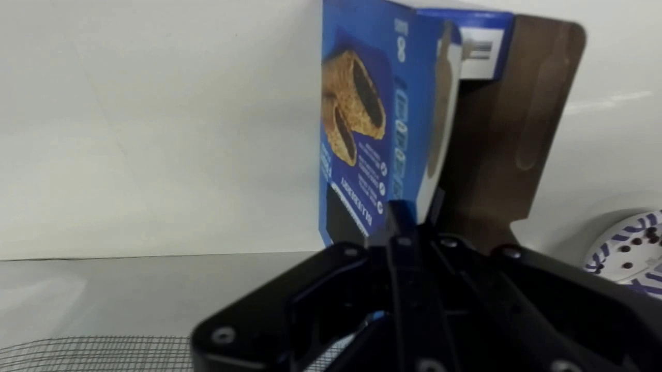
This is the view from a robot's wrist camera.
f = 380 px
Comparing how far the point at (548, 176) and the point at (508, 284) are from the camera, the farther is the point at (548, 176).
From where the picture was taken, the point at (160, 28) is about 25.0 centimeters away.
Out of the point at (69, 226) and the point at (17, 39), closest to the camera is the point at (17, 39).
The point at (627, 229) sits 34.6 centimeters from the camera.
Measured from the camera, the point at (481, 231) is 16.4 centimeters away.
